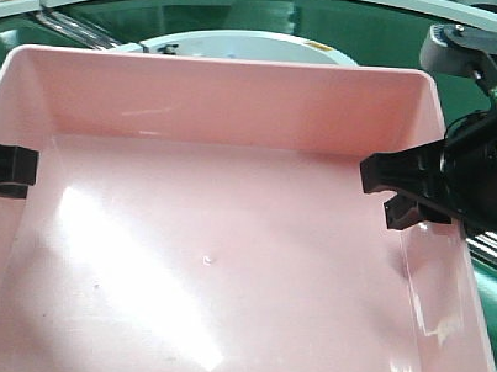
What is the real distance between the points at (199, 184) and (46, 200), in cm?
12.3
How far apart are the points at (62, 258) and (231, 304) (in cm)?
13.3
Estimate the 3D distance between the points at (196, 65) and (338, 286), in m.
0.197
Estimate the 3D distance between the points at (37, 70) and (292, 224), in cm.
23.3
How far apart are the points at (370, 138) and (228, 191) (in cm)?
12.9
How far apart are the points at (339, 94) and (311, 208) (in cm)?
9.6
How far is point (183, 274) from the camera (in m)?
0.452
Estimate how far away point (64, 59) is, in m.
0.460
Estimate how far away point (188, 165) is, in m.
0.518
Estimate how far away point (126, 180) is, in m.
0.502
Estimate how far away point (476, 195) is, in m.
0.360
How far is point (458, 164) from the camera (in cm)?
36.9
